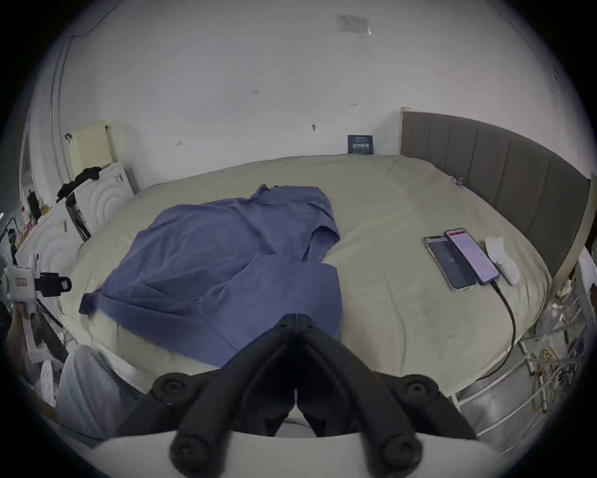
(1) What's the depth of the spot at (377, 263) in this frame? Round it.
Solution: The camera sees the spot at (377, 263) at a depth of 12 in.
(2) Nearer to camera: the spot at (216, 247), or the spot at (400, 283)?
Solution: Between the spot at (216, 247) and the spot at (400, 283), the one more in the foreground is the spot at (400, 283).
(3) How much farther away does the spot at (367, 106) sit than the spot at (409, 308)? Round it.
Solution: The additional distance from the camera to the spot at (367, 106), beyond the spot at (409, 308), is 26 in.
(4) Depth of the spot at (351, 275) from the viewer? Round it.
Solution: The distance between the lens and the spot at (351, 275) is 11 in.
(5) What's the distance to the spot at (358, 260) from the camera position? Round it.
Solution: The spot at (358, 260) lies at roughly 12 in from the camera.
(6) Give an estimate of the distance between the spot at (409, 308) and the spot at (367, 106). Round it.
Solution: Measured point to point, the spot at (409, 308) and the spot at (367, 106) are 47 in apart.
